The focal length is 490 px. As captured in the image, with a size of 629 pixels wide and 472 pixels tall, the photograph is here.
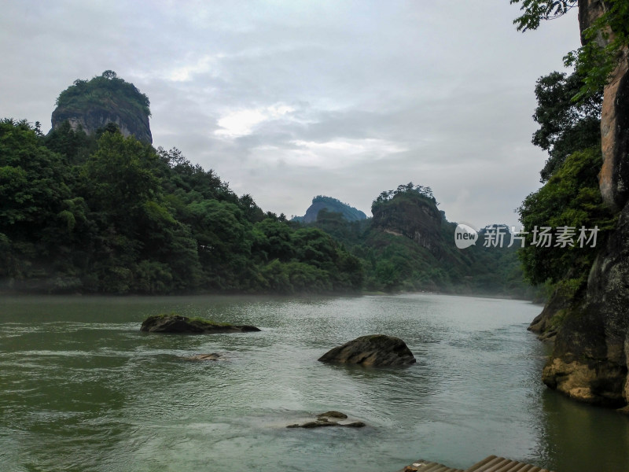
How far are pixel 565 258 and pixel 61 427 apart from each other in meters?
12.3

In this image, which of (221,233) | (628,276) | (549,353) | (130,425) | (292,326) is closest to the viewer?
(130,425)

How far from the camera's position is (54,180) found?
122 feet

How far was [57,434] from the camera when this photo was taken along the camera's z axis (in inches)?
285

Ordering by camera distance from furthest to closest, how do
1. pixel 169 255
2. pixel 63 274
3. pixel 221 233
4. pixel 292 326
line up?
pixel 221 233, pixel 169 255, pixel 63 274, pixel 292 326

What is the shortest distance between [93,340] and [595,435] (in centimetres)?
1498

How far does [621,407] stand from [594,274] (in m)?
3.04

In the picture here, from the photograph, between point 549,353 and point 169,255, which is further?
point 169,255

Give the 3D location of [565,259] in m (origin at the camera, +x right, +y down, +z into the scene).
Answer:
(6.80, 0.65, 13.23)

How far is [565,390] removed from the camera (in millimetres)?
11148

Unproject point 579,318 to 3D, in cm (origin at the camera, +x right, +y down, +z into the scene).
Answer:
(608, 188, 1120)

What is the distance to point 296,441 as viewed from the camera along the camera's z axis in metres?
7.50

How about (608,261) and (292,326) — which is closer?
(608,261)

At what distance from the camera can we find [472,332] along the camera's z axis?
27.2 metres

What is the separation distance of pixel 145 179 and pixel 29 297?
15.4 metres

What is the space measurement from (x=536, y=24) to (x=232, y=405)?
33.8ft

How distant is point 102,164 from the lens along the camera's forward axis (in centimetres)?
4316

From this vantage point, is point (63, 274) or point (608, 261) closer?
point (608, 261)

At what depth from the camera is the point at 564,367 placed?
1127 cm

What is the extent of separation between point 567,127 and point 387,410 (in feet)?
54.7

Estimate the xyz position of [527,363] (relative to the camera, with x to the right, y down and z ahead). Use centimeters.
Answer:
(718, 427, 1644)

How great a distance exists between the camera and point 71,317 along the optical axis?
23750mm

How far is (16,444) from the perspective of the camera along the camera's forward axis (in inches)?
265
